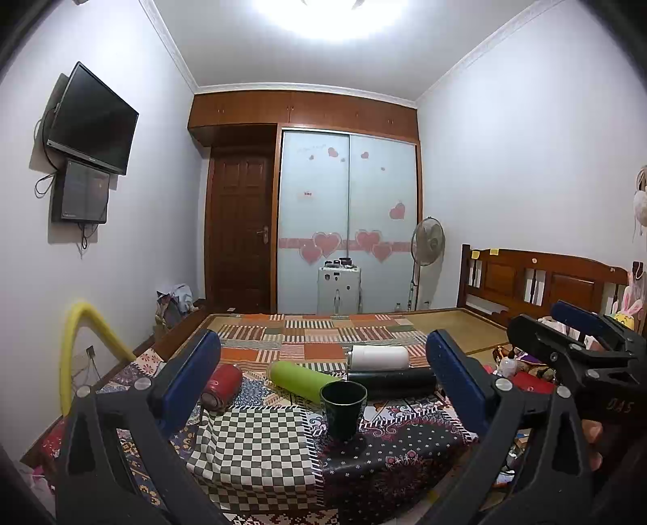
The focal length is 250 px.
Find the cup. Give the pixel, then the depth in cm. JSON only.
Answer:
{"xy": [343, 409], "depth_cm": 31.3}

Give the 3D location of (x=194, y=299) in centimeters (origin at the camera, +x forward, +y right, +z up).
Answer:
(271.9, -158.0, -48.5)

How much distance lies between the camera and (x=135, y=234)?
1420 millimetres

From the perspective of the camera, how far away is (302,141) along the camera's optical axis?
7.702 feet

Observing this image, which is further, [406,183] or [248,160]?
[248,160]

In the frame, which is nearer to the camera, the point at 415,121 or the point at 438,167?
the point at 438,167

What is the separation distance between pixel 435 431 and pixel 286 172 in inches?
95.18

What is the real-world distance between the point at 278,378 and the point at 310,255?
1993 millimetres

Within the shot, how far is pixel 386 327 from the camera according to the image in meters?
1.433

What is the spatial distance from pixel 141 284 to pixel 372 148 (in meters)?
2.525

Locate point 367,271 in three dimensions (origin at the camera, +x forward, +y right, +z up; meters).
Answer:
(2.521, 0.442, -0.117)

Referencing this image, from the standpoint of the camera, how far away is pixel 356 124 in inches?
93.00

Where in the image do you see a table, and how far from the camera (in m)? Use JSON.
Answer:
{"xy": [259, 456], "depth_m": 0.277}

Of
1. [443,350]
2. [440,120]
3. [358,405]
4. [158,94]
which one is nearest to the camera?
[443,350]

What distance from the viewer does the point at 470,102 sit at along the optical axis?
58.47 inches

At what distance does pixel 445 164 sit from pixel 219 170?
8.525 ft

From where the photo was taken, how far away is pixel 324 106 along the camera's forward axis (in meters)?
2.294

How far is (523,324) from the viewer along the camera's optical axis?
0.335 ft

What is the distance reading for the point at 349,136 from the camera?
2.395 meters
